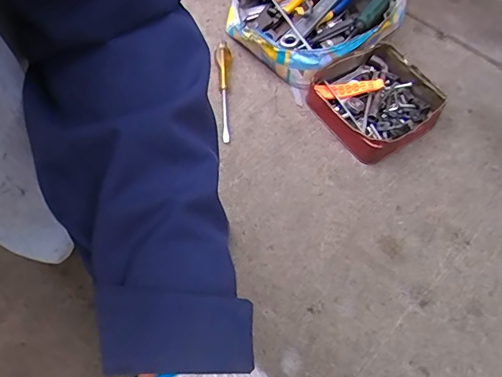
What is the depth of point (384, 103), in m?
0.646
